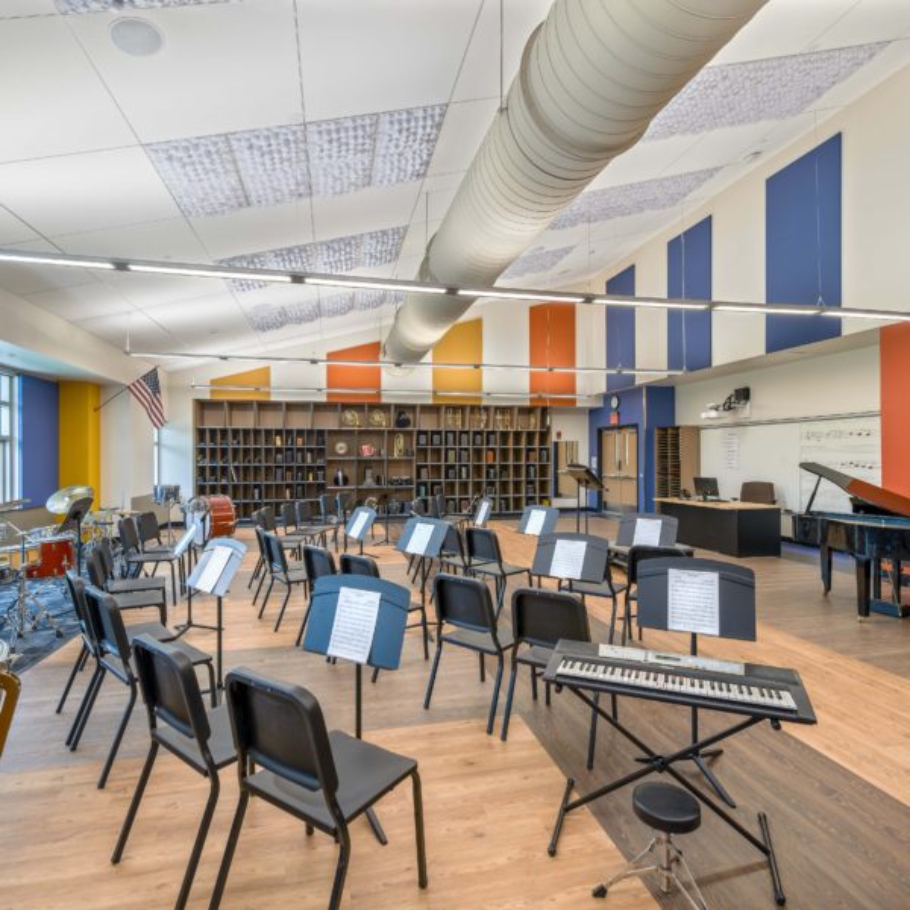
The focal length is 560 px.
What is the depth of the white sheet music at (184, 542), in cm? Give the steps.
Opposite edges: (195, 526), (175, 556)
Actual span: about 28.6 cm
Apparent span = sqrt((195 - 175)^2 + (556 - 526)^2) = 36 px
Distance from the camera = focal length * actual span / apparent span = 560 * 28.6 / 36 = 444.9 cm
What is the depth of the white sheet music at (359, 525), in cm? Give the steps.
Opposite edges: (369, 510), (354, 539)
Actual span: about 35.7 cm
Apparent span = sqrt((369 - 354)^2 + (539 - 510)^2) = 33 px
Distance from the camera = focal length * actual span / apparent span = 560 * 35.7 / 33 = 605.8 cm
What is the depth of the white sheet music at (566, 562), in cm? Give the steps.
Opposite edges: (568, 539), (568, 580)
Actual span: about 27.5 cm
Apparent span = 580 - 539 = 41 px
Distance from the camera = focal length * actual span / apparent span = 560 * 27.5 / 41 = 375.6 cm
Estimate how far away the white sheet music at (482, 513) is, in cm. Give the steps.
Opposite edges: (486, 499), (479, 527)
Actual span: about 37.1 cm
Apparent span = sqrt((486 - 479)^2 + (527 - 499)^2) = 29 px
Distance from the camera = focal length * actual span / apparent span = 560 * 37.1 / 29 = 716.4 cm
